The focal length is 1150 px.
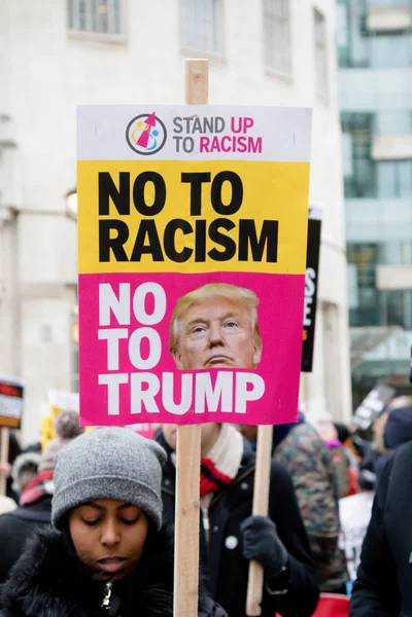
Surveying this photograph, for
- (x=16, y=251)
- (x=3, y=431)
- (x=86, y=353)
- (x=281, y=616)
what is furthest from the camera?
(x=16, y=251)

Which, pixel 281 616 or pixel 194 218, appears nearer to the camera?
pixel 194 218

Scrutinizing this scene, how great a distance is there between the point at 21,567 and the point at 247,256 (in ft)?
3.44

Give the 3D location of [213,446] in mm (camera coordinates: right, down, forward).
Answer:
(28, 501, 4160)

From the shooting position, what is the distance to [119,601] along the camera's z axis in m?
3.07

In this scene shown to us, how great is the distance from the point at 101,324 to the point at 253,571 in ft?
4.73

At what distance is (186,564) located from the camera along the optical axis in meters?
3.00

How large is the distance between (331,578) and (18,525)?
6.11ft

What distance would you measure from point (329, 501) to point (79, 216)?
9.02ft

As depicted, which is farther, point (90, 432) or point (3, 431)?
point (3, 431)

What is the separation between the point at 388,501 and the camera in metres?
3.47

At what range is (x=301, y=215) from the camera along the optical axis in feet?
10.4

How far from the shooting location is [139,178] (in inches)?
122

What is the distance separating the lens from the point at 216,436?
13.7ft

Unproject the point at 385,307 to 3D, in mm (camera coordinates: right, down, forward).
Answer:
(5676, -16, 36312)

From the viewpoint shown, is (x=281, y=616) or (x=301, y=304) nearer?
(x=301, y=304)

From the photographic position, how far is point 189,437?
10.1 feet

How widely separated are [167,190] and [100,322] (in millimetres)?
400

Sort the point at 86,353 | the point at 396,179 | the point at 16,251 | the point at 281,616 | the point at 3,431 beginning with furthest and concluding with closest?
the point at 396,179 > the point at 16,251 > the point at 3,431 > the point at 281,616 > the point at 86,353

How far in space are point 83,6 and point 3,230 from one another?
4.27 metres

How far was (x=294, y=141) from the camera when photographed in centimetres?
312

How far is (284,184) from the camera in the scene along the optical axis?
3131mm

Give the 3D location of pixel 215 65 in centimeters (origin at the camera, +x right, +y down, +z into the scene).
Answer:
(17, -430, 2028)
